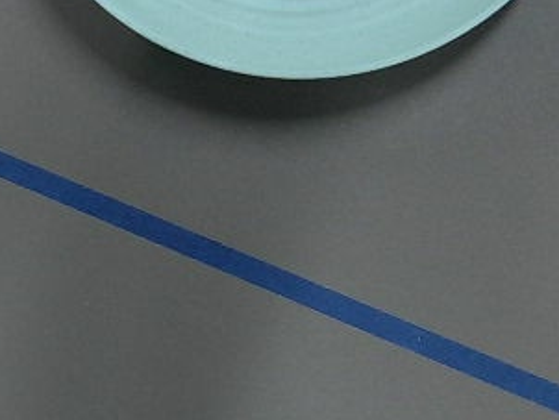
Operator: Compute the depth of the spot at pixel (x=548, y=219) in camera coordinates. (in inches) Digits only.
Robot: 13.6
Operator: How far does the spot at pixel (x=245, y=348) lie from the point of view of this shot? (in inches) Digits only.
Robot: 13.5
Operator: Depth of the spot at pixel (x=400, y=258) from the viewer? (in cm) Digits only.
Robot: 34.5
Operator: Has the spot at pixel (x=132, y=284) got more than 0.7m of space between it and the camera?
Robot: No.
